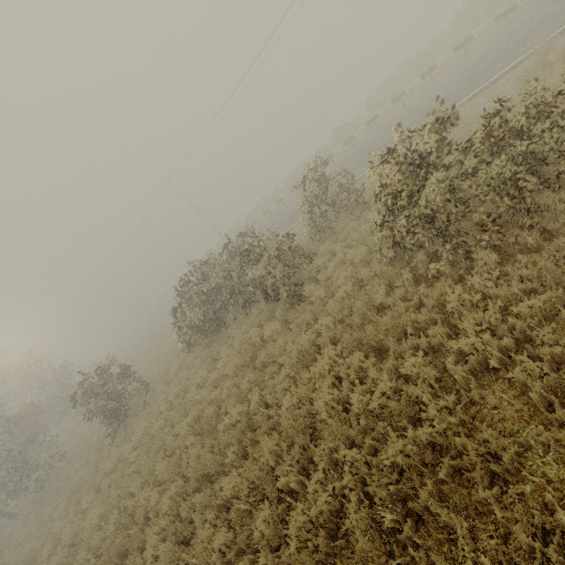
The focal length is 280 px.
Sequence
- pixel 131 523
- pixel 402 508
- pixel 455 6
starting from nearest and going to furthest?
1. pixel 402 508
2. pixel 131 523
3. pixel 455 6

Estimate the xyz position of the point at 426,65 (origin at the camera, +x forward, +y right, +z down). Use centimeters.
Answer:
(2138, 1092, -1640)

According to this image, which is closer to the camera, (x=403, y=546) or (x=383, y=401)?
(x=403, y=546)

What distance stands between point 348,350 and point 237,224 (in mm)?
30726

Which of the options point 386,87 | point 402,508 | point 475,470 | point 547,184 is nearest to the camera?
point 475,470

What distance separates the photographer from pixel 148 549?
6402 mm

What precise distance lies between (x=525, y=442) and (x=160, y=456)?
10.5 meters

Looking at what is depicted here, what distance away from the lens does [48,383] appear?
27.4 m

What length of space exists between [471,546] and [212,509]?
512 cm

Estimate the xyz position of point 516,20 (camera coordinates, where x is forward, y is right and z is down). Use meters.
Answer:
(13.85, 11.45, -12.83)

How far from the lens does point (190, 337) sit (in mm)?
15742

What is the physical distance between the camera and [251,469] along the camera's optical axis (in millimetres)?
5965

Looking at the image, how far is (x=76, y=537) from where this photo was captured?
10.3 metres

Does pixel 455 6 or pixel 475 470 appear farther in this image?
pixel 455 6

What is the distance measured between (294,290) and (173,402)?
811 cm

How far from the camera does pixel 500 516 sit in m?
3.11

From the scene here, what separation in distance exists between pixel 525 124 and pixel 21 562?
21355 mm

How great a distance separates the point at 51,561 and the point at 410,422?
13.9 metres

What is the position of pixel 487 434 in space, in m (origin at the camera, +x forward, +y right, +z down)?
(3.48, 2.53, 1.88)

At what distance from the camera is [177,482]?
7.84m

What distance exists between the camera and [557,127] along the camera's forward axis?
4.64m

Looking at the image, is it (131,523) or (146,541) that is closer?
(146,541)
